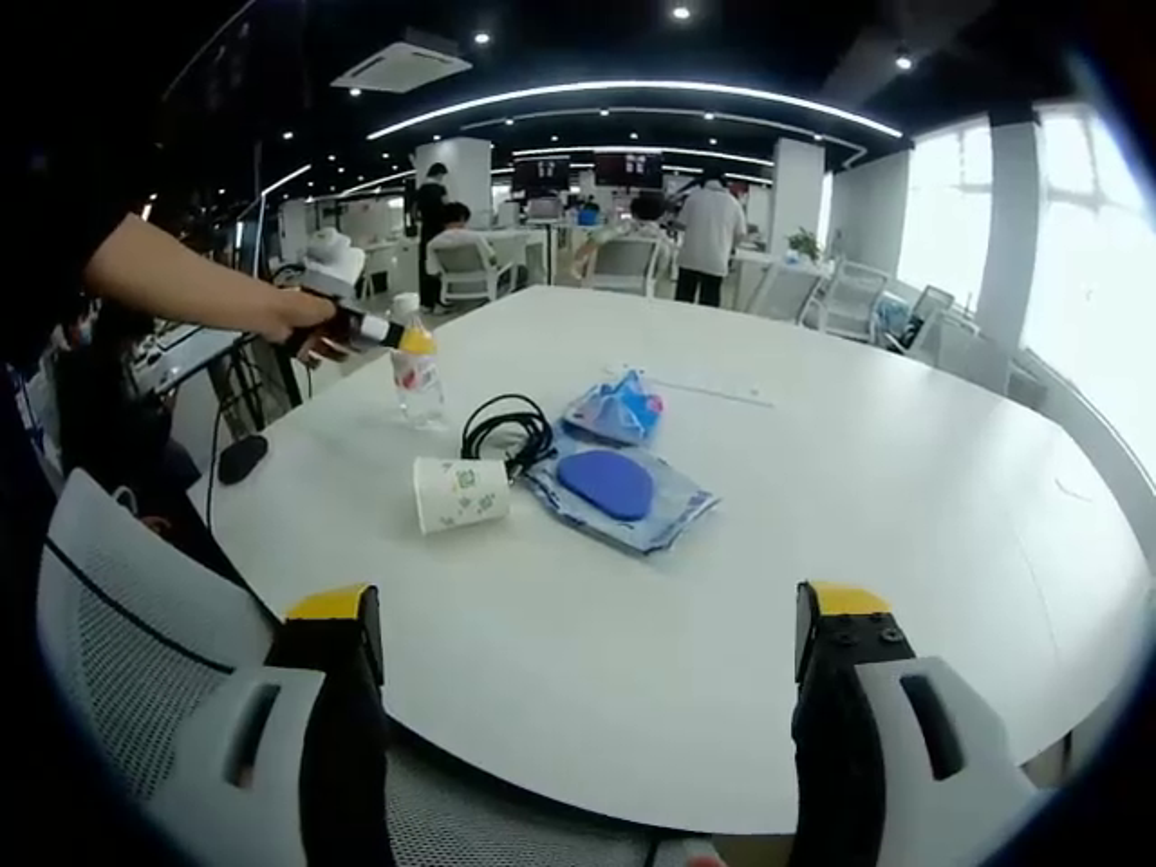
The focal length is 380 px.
<question>How far from the camera would you say the paper cup seen at [459, 492] is?
[A] 12 in [B] 8 in</question>
<answer>[A] 12 in</answer>
<question>Tell me the width of the paper cup seen at [459, 492] in the real world. Use inches.</question>
<answer>2 in</answer>
<question>Please tell me the depth of the bottle seen at [416, 369] as seen from the camera.
[A] 33 in [B] 17 in [C] 9 in</question>
<answer>[B] 17 in</answer>
